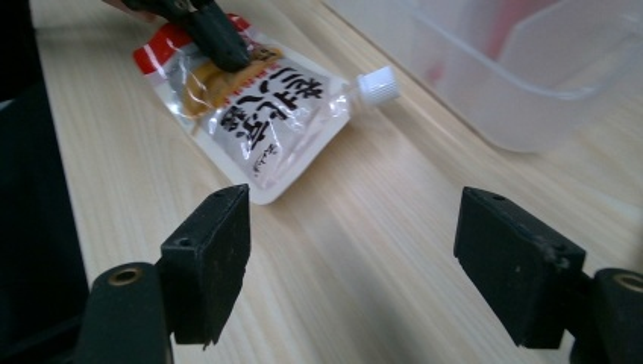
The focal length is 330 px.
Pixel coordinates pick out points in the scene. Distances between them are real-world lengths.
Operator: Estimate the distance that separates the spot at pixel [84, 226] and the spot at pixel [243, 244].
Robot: 15 cm
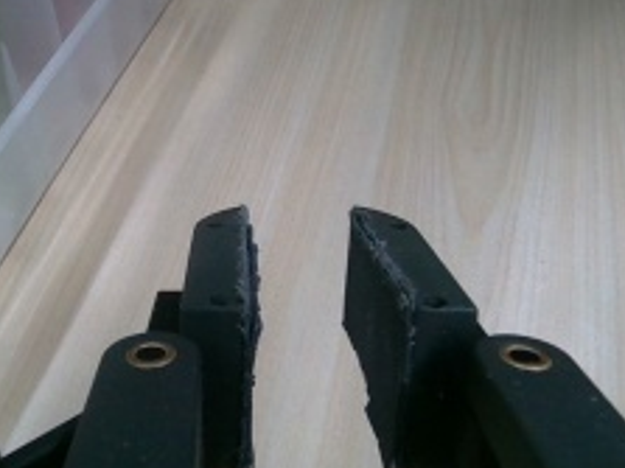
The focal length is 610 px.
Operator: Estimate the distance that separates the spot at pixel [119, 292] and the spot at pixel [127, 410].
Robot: 13 cm
